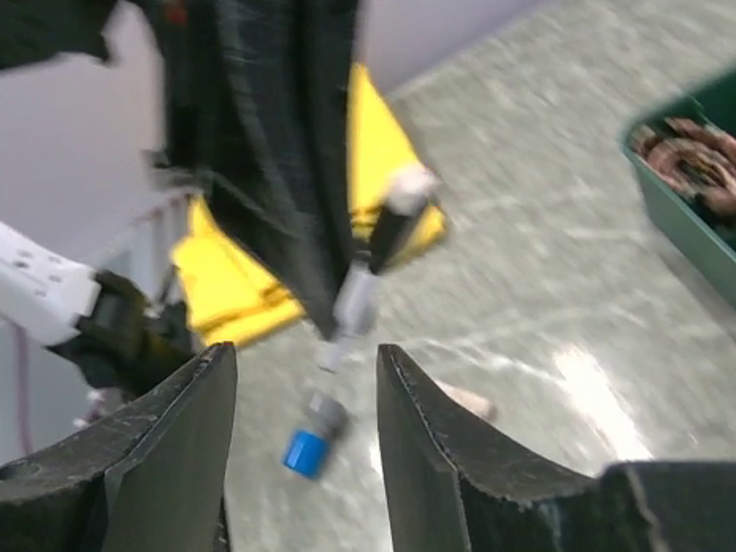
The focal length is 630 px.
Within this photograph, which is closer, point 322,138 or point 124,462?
point 124,462

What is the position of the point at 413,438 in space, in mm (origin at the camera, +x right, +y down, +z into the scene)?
(6, 23, 90)

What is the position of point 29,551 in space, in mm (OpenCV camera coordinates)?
(-28, 23, 49)

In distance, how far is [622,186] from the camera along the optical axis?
548 mm

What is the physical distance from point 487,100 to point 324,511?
0.455m

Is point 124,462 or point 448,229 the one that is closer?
point 124,462

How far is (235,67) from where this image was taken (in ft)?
0.650

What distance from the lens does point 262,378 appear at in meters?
0.596

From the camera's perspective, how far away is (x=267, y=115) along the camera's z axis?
0.678ft

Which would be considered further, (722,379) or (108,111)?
(108,111)

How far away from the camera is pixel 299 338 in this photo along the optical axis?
1.986ft

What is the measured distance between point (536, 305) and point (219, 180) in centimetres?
34.4

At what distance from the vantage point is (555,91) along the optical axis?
650 millimetres

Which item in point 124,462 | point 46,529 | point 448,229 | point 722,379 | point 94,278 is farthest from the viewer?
point 448,229

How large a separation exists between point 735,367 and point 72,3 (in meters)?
0.442

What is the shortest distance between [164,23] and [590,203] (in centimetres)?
43.2

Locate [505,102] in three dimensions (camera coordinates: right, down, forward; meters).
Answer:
(0.145, -0.184, 0.673)

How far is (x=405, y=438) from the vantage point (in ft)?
0.317

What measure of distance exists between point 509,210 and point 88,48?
0.408m

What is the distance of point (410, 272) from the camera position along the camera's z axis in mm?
593

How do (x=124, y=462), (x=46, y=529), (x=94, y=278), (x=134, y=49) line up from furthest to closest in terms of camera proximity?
1. (x=134, y=49)
2. (x=94, y=278)
3. (x=124, y=462)
4. (x=46, y=529)

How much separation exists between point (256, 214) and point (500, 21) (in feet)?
2.156

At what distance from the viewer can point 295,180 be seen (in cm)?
21.4
